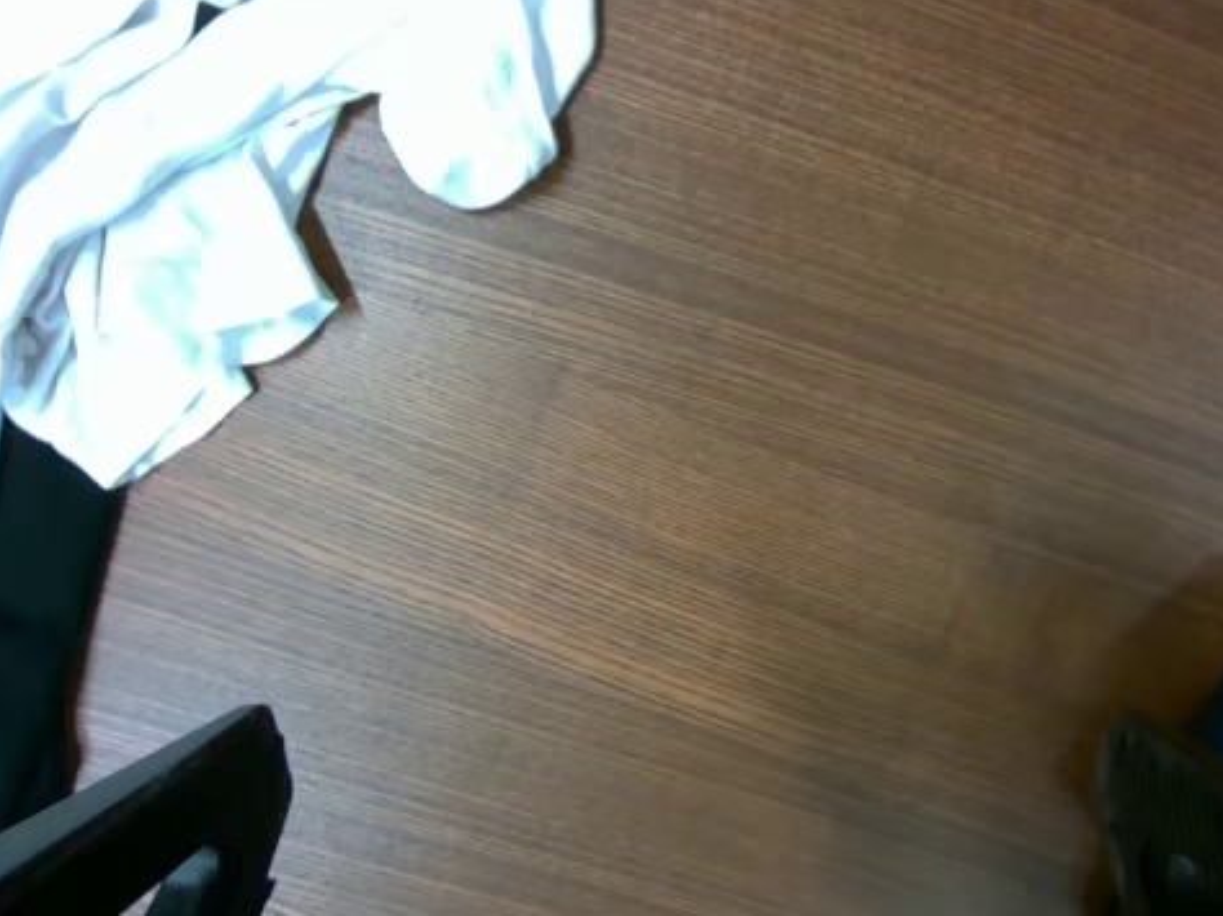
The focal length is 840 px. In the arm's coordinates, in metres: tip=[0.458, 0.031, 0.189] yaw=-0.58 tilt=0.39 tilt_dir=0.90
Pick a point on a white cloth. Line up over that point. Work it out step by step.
White cloth: pixel (96, 153)
Going straight down, the gripper lands at: (676, 509)
Error right in the picture ≈ -0.177 m
Error up in the picture ≈ 0.112 m
Picture right, in the arm's axes = (cos(yaw), sin(yaw)) = (cos(-0.58), sin(-0.58)) = (0.836, -0.548)
Picture up, in the arm's axes = (-sin(yaw), cos(yaw)) = (0.548, 0.836)
Move = error right × picture right + error up × picture up = -0.177 × (0.836, -0.548) + 0.112 × (0.548, 0.836) = (-0.087, 0.191) m
New position = tip + move = (0.458, 0.031) + (-0.087, 0.191) = (0.371, 0.222) m
Distance to move = √((-0.087)² + 0.191²) = 0.210 m
Already lined up (within 0.02 m)? 0.210 ≥ 0.02, so no
